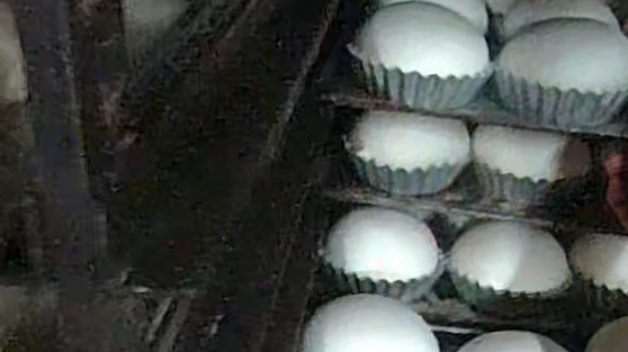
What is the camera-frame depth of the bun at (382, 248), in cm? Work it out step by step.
Opposite edges: (321, 254), (443, 254)
Actual size across the view ~ 9.4 cm
Size in the image = 443 - 321 = 122 px
Focal length ~ 780 px
Distance = focal length * actual size / size in the image = 780 * 9.4 / 122 = 60.1 cm
